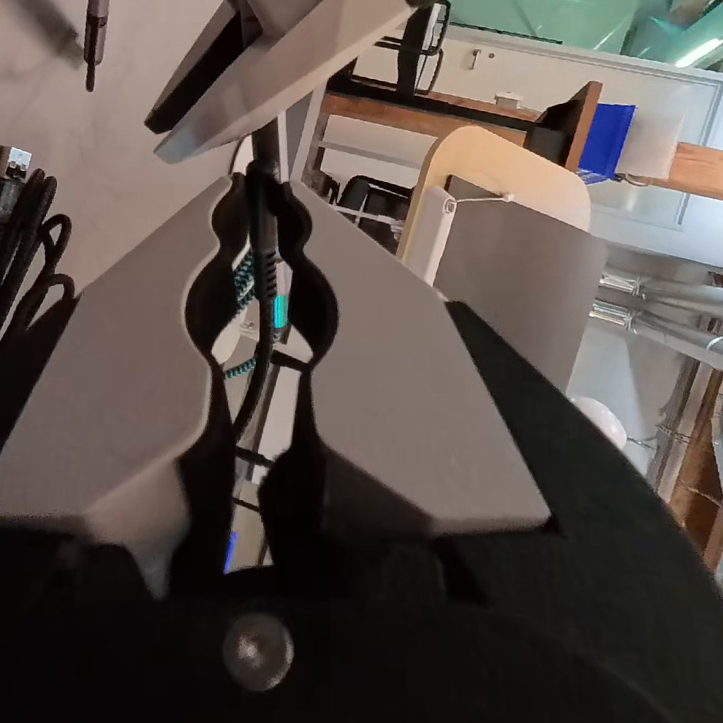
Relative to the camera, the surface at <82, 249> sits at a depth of 277 mm.
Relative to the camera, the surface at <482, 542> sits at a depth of 70 mm.
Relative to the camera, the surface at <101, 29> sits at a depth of 203 mm.
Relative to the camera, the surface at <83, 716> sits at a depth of 49 mm.
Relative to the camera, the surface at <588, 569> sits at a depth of 70 mm.
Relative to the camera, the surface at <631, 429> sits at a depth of 4913 mm.
